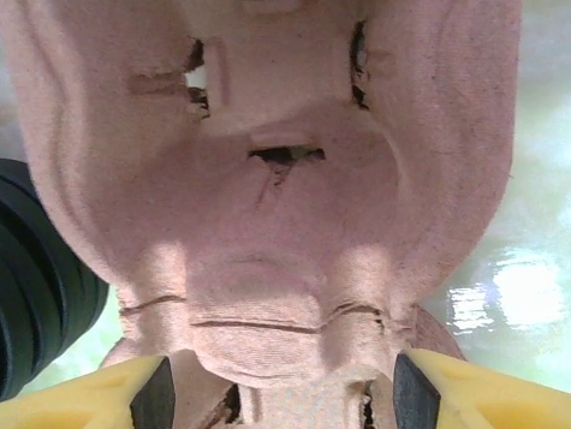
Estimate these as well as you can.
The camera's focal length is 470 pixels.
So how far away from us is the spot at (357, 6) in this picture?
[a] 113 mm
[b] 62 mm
[a]
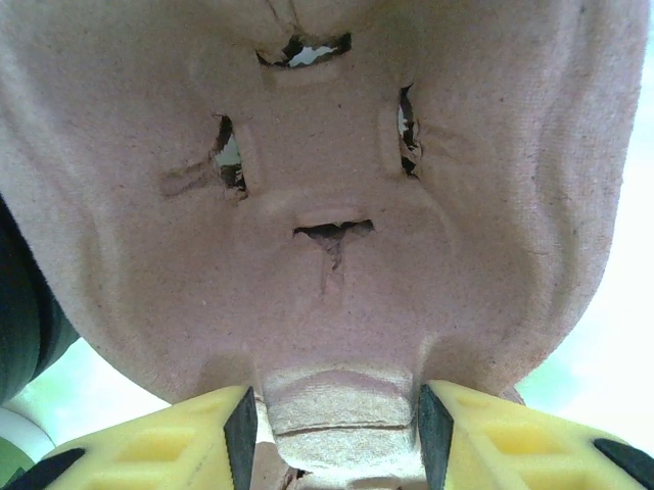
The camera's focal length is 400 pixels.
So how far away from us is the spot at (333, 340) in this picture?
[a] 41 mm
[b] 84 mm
[b]
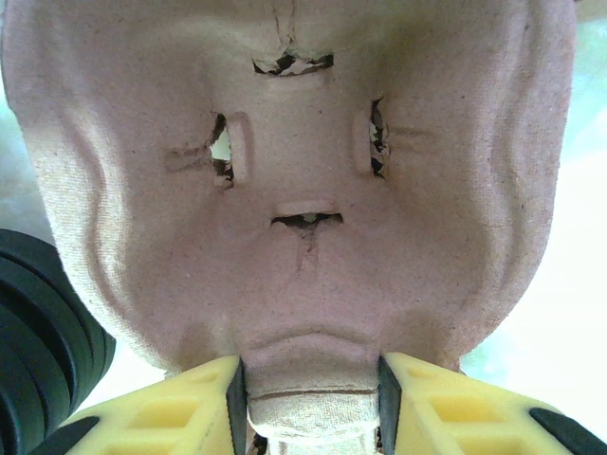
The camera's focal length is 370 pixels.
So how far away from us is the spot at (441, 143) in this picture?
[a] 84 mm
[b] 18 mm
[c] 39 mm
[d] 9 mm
[a]
